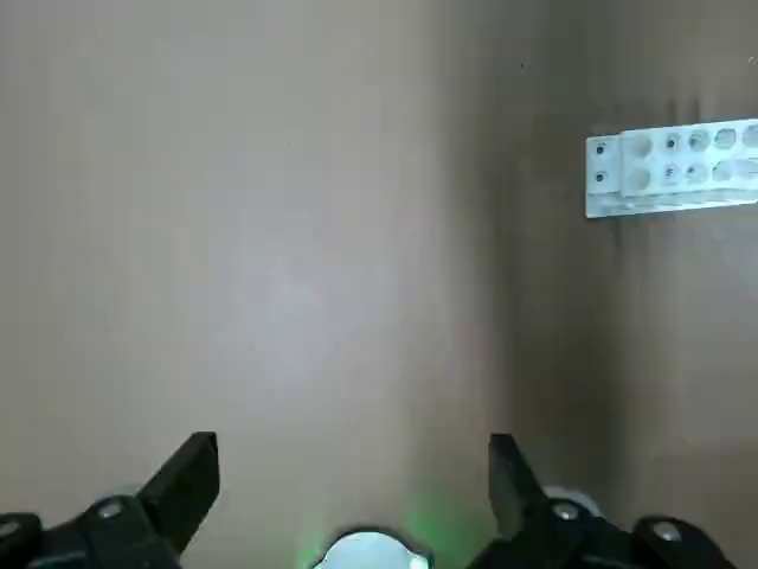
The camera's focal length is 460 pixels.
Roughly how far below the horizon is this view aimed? 77 deg
